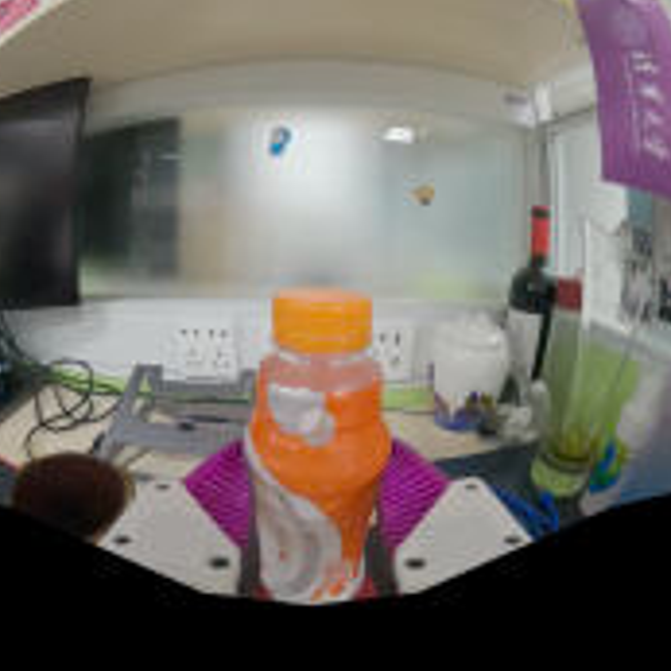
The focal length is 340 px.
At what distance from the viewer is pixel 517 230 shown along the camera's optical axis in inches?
17.44

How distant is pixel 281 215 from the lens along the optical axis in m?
0.412

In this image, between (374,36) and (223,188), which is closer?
(374,36)

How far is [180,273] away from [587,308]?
1.625 ft

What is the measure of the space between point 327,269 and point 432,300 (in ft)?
0.497

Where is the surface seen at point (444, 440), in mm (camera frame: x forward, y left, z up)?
(393, -135, -132)

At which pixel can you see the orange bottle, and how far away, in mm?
(316, 455), 100 mm

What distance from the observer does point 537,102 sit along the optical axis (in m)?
0.343

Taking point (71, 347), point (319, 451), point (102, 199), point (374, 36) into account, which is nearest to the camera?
point (319, 451)

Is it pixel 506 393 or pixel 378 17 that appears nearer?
pixel 378 17

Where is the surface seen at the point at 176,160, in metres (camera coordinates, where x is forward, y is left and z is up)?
(0.372, 0.211, 0.229)

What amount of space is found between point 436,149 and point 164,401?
1.578ft

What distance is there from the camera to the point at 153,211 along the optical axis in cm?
39.3

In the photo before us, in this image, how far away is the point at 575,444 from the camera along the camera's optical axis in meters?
0.266

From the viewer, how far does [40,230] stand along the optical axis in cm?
29.6

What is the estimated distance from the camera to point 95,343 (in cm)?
41.4

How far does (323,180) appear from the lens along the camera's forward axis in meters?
0.401

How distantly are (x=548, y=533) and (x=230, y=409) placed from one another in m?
0.374
